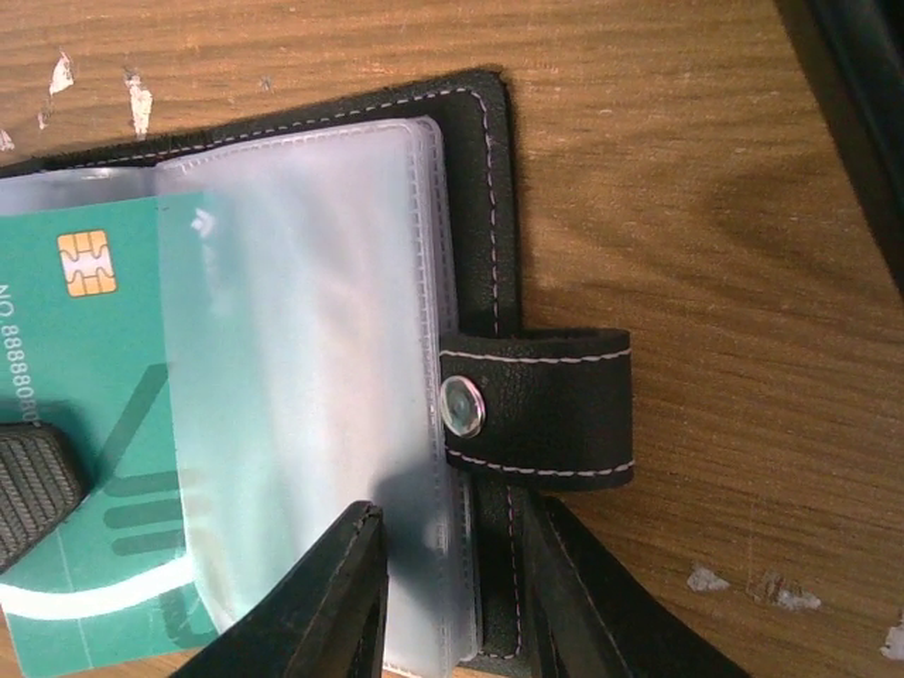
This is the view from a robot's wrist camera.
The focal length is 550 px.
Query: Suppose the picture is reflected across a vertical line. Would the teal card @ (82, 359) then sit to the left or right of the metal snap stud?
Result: Right
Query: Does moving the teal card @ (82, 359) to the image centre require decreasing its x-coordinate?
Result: No
